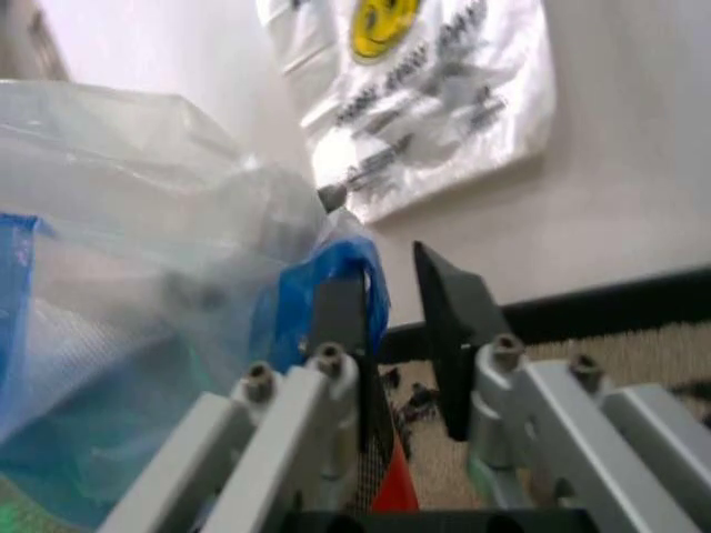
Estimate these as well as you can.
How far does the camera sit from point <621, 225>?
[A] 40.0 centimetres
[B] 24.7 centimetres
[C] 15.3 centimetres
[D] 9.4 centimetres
A

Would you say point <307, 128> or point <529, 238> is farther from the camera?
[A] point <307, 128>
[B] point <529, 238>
A

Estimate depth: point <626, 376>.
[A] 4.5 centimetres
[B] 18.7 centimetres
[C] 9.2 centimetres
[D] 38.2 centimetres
D

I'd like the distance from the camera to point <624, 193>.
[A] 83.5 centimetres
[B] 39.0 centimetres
B

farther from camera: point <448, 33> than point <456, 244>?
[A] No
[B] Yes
A

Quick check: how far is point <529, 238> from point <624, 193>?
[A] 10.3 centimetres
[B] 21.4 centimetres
A

